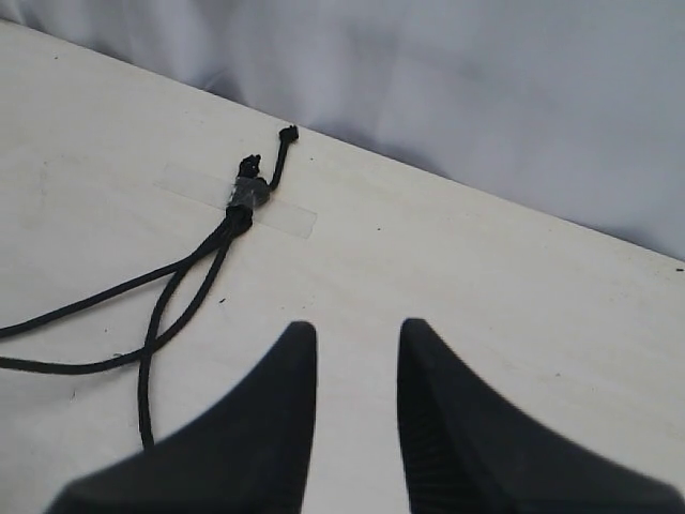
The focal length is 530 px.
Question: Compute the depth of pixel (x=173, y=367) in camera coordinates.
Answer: 363 mm

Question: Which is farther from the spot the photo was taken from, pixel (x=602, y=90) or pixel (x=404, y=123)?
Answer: pixel (x=404, y=123)

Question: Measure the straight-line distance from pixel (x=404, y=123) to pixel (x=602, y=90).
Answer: 167 mm

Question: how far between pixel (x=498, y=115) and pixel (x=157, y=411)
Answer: 352 mm

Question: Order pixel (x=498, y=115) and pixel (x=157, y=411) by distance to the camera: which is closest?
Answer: pixel (x=157, y=411)

